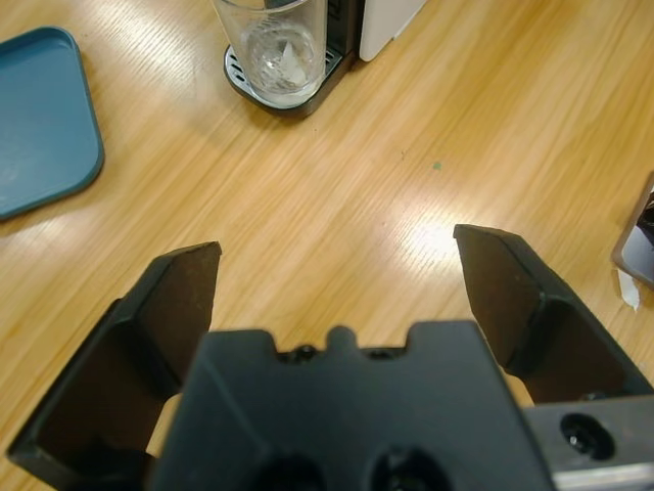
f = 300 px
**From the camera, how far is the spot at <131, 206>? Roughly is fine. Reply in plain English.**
The camera is 10 inches from the spot at <131, 206>.

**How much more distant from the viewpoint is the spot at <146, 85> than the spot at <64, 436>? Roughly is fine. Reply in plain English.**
Around 8 inches deeper.

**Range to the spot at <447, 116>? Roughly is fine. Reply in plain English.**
Estimated at 11 inches.

